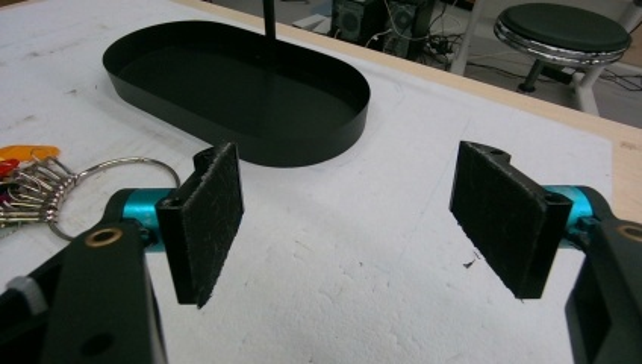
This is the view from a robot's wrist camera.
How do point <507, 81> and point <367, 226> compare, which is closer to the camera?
Point <367, 226>
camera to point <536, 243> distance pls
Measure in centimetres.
7.6 centimeters
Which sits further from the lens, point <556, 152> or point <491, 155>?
Point <556, 152>
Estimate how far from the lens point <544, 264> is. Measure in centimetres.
7.8 centimeters
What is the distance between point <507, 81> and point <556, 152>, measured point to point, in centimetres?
164.5 centimeters
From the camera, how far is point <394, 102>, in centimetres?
34.7 centimeters
